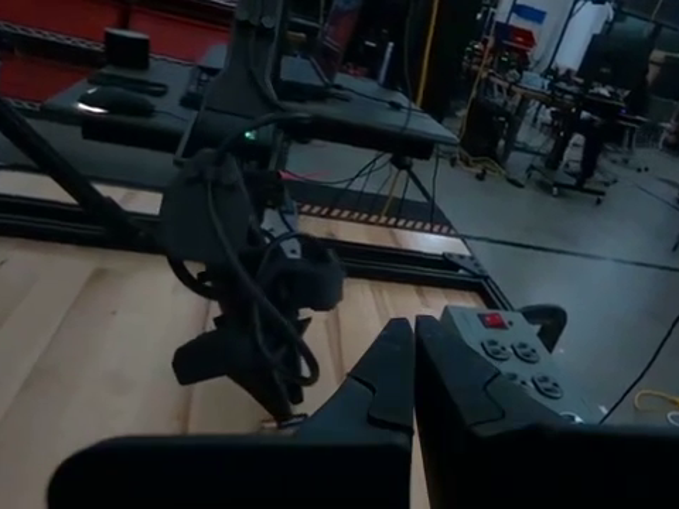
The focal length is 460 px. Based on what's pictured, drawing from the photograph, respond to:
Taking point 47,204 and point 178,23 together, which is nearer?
point 47,204

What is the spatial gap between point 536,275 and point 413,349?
114.03 inches

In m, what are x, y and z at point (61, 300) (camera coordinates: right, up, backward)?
(-0.289, -0.048, -0.488)

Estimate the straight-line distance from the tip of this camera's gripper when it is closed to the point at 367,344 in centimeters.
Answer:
43.5

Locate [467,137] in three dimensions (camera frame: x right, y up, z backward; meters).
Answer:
(1.276, 1.156, -4.499)

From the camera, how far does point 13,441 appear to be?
1.142 ft

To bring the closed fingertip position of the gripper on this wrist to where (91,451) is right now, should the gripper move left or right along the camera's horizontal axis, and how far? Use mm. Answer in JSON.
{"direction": "left", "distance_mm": 34}

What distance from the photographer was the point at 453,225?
3112 millimetres

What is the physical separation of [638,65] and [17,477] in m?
4.950

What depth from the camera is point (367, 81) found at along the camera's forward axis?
1208 millimetres

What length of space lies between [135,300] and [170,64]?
0.964m

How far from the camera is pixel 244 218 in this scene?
325 mm

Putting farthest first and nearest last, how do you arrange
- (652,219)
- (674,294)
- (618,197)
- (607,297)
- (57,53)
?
(618,197)
(652,219)
(674,294)
(607,297)
(57,53)

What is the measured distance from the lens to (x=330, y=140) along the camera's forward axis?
914 millimetres

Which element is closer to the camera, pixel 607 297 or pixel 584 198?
pixel 607 297

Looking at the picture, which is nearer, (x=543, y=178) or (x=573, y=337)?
(x=573, y=337)

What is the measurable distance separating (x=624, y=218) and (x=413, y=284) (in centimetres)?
432.1

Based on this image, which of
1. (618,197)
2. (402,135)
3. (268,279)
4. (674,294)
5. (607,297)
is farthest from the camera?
(618,197)

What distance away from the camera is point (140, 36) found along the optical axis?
115.1 centimetres

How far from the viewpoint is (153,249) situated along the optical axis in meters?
0.595

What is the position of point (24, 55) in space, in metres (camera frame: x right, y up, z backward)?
(-1.438, 0.910, -2.149)

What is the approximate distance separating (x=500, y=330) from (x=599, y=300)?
246.1 centimetres

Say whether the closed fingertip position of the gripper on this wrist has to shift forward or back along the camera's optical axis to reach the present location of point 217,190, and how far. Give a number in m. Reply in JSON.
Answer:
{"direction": "forward", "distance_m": 0.207}

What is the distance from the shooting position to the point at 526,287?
8.377 ft

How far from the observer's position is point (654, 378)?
6.697 ft

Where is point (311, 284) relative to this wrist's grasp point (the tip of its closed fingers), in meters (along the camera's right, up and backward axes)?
(-0.036, -0.005, -0.252)

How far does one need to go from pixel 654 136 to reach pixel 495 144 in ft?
5.935
